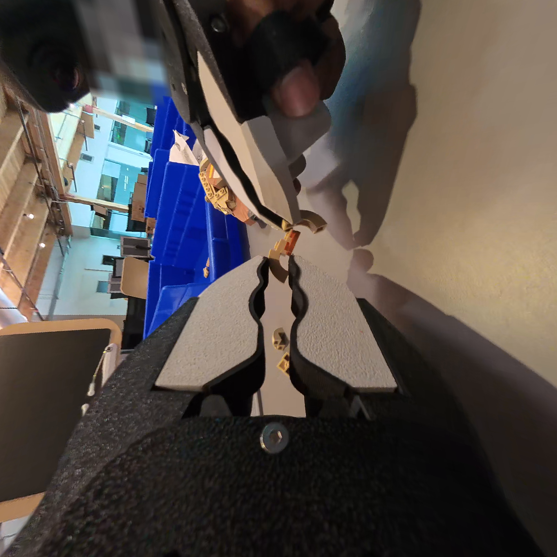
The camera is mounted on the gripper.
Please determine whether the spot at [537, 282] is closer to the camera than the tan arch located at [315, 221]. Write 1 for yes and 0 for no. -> 1
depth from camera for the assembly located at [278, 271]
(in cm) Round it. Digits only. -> 14
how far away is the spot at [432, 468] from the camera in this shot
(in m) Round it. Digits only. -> 0.05
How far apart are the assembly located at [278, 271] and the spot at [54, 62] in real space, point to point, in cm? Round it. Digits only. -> 16
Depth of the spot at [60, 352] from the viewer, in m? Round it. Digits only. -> 0.50
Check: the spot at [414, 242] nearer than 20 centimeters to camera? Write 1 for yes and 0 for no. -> 1
